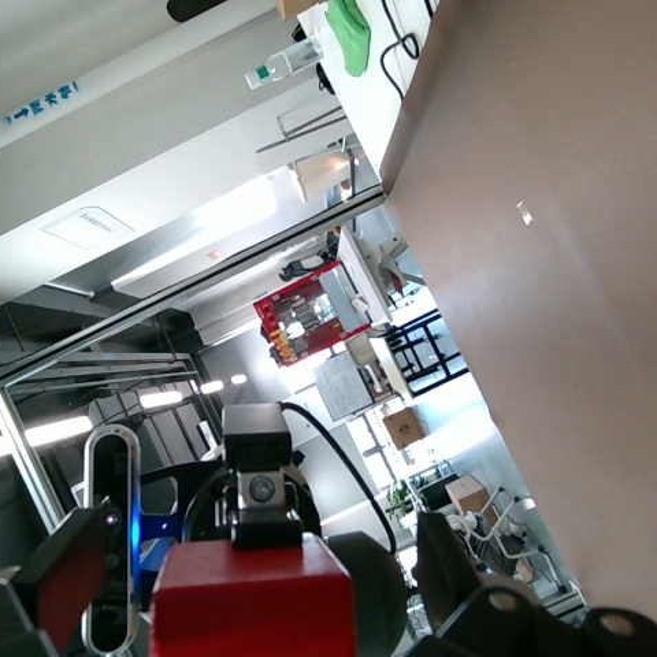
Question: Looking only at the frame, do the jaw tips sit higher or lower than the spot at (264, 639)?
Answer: higher

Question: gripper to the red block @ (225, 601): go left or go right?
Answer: left

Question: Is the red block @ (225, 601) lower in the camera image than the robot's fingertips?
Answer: yes

